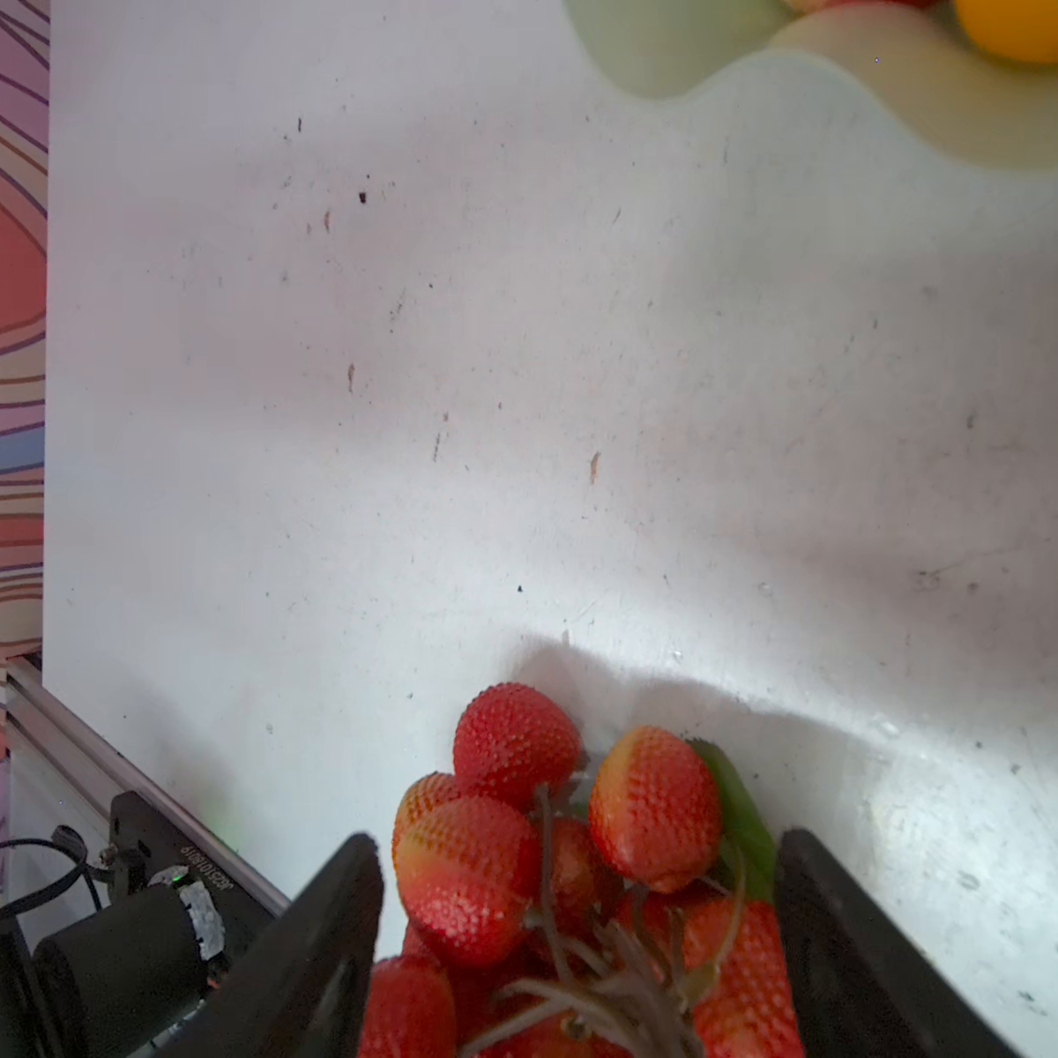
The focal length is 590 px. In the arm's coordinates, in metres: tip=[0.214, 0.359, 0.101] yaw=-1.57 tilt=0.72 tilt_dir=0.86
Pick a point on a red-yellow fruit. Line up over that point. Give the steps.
Red-yellow fruit: pixel (651, 799)
Going straight down, the gripper lands at: (739, 705)
Gap right in the image: about -0.012 m
Gap up in the image: about -0.016 m
Image right, in the arm's axes = (cos(yaw), sin(yaw)) = (cos(-1.57), sin(-1.57)) = (0.001, -1.000)
Image up, in the arm's axes = (-sin(yaw), cos(yaw)) = (1.000, 0.001)
Move = gap right * image right + gap up * image up = -0.012 * (0.001, -1.000) + (-0.016) * (1.000, 0.001) = (-0.016, 0.012) m
Target = tip + move = (0.214, 0.359) + (-0.016, 0.012) = (0.198, 0.371) m
Distance to move = sqrt((-0.016)^2 + 0.012^2) = 0.02000 m
Already lined up (within 0.02 m)? 0.02000 >= 0.02, so no
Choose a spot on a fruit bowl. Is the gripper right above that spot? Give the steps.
Fruit bowl: pixel (1004, 115)
Going straight down, the gripper lands at: (739, 705)
Gap right in the image: about 0.059 m
Gap up in the image: about 0.135 m
Image right, in the arm's axes = (cos(yaw), sin(yaw)) = (cos(-1.57), sin(-1.57)) = (0.001, -1.000)
Image up, in the arm's axes = (-sin(yaw), cos(yaw)) = (1.000, 0.001)
Move = gap right * image right + gap up * image up = 0.059 * (0.001, -1.000) + 0.135 * (1.000, 0.001) = (0.135, -0.059) m
Target = tip + move = (0.214, 0.359) + (0.135, -0.059) = (0.349, 0.300) m
Distance to move = sqrt(0.135^2 + (-0.059)^2) = 0.147 m
Lined up (within 0.02 m)? 0.147 >= 0.02, so no
